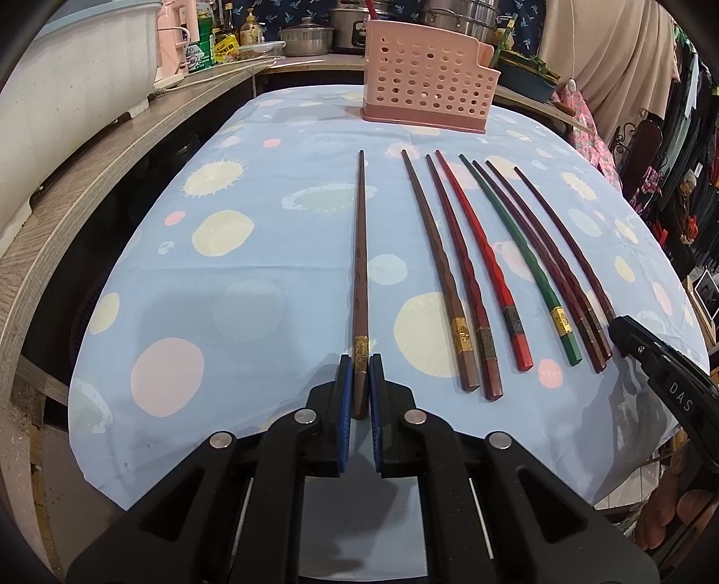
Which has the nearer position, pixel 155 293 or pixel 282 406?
pixel 282 406

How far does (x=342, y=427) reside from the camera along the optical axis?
0.07 metres

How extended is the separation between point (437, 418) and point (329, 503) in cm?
6.4

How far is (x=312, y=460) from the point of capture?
2.41 inches

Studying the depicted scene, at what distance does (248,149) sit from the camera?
0.26m

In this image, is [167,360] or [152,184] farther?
[152,184]

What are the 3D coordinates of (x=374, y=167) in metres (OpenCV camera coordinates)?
(0.013, -0.114, 0.236)

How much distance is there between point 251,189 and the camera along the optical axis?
21.0 centimetres

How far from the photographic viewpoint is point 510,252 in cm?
18.2

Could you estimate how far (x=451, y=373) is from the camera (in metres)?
0.13

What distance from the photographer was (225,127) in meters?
0.31

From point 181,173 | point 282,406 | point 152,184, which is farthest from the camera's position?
point 152,184

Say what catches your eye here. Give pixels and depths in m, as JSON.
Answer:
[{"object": "brown chopstick", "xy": [361, 270], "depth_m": 0.162}, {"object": "perforated holder", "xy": [425, 97], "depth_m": 0.289}, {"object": "spotted tablecloth", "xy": [234, 288], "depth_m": 0.151}]

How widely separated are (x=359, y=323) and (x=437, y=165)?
0.20 meters

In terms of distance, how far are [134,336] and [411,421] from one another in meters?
0.16

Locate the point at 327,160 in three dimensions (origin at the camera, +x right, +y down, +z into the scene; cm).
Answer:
(-3.2, -12.5, 24.2)

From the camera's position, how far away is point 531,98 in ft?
2.08

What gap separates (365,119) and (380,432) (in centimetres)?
36.8
